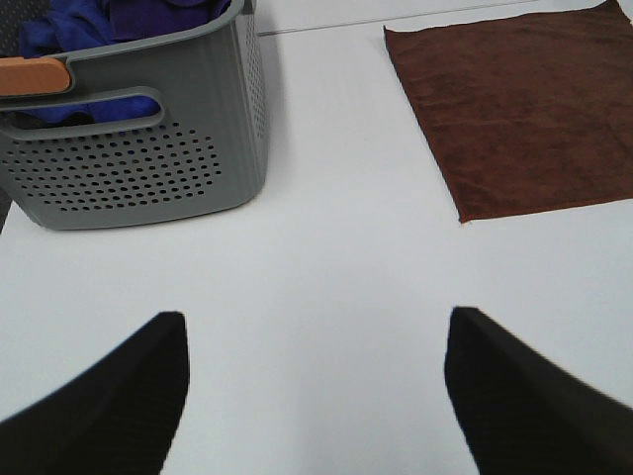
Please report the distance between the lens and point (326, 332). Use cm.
39.3 cm.
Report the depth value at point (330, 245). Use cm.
45.0 cm.
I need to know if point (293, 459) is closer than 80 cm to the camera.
Yep.
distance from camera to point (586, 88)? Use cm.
56.3 cm.
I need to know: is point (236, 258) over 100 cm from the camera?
Nope.
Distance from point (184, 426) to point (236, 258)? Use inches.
5.8 in.
